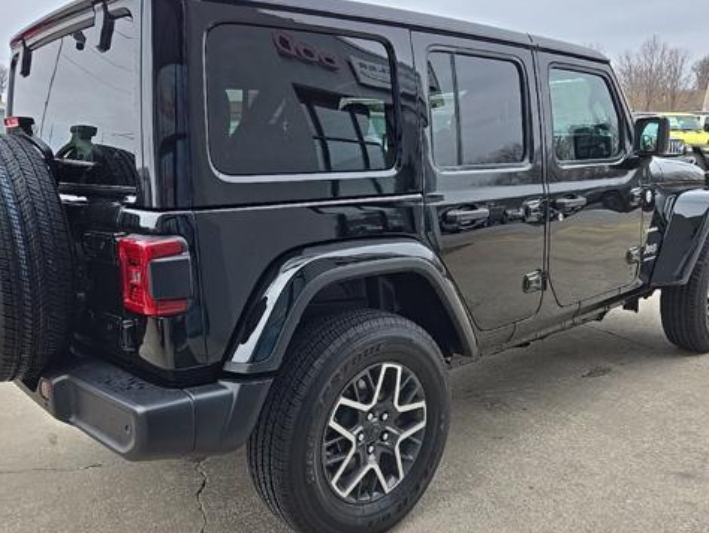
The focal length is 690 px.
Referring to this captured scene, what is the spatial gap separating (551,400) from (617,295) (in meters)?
0.72

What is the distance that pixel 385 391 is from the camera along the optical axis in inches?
100

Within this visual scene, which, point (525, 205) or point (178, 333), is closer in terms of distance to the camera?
point (178, 333)

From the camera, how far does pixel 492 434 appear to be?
3436mm

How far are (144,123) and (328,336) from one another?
35.5 inches

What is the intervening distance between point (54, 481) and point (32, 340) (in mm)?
1108

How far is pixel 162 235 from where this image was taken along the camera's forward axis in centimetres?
203

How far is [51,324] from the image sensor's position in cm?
221

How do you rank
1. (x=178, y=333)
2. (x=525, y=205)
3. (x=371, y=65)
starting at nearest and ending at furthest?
(x=178, y=333), (x=371, y=65), (x=525, y=205)

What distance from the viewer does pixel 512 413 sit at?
3.69m

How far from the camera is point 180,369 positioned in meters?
2.11

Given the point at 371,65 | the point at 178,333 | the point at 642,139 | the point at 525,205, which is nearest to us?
the point at 178,333

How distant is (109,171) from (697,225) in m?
3.54

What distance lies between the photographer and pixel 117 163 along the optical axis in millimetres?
2224

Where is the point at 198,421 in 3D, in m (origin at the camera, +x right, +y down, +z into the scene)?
(-0.47, 0.47, 2.08)

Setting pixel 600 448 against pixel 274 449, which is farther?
pixel 600 448

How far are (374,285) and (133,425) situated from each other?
1.09m

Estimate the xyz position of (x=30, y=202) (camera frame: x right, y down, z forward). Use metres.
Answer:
(-1.01, -0.20, 2.16)

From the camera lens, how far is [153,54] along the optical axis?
2053 millimetres

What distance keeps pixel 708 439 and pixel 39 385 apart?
301cm

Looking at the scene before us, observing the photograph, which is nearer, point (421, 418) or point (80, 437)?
point (421, 418)

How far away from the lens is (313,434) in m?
2.27

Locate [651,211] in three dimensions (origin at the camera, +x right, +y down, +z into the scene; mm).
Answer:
(1750, -321, 4074)
